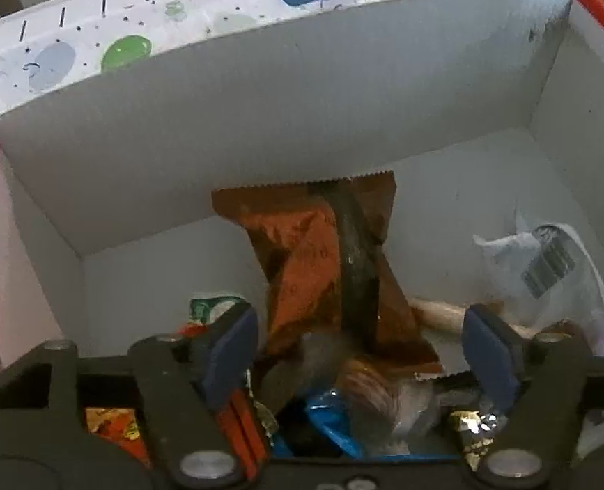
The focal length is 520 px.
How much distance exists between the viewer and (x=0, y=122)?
0.562 ft

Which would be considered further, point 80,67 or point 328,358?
point 80,67

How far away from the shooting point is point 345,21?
0.191 m

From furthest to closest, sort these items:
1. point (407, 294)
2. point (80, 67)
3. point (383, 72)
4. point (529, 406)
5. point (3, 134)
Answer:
point (80, 67)
point (407, 294)
point (383, 72)
point (3, 134)
point (529, 406)

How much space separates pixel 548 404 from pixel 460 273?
17.5 centimetres

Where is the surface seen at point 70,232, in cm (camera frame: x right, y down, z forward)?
(-11.4, -0.4, 23.8)

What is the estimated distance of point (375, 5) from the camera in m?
0.188

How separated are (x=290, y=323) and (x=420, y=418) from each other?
0.205 feet

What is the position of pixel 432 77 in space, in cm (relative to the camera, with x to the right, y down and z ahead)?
(6.0, -7.8, 22.9)

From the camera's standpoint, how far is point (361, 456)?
0.557 feet

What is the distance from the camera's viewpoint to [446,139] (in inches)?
10.72

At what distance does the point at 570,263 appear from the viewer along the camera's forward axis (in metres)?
0.205

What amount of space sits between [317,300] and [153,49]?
0.236 meters

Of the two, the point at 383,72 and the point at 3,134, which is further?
the point at 383,72

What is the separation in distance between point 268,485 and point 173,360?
40mm

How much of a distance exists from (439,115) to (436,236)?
62 mm

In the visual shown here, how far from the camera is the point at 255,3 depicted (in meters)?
0.349

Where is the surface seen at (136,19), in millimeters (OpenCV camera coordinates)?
(-128, -165, 349)

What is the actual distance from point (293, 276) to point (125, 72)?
0.325 ft

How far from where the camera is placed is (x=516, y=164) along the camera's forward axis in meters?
0.271

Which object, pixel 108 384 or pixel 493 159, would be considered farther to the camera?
pixel 493 159

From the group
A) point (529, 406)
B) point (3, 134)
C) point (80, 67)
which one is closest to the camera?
point (529, 406)

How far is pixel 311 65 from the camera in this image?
0.205 meters
